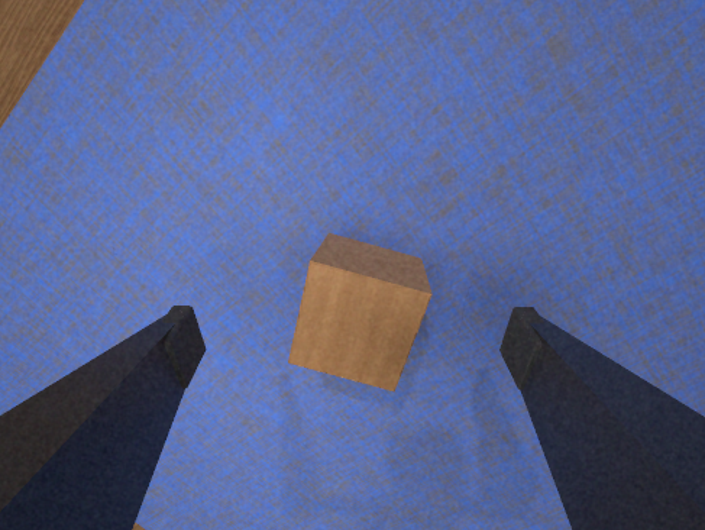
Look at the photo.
1. Which of the two, the point at [681, 393] or the block near [359, 312], is further from the camera?
The point at [681, 393].
2. Can you see whether the point at [194, 78] or the point at [296, 394] is farther from the camera?
The point at [296, 394].
3. I'm wondering how far the point at [335, 401] is from the block near [359, 312].
99 mm.
4. Can you tell how far the point at [128, 58] is from the camera?
162 mm.
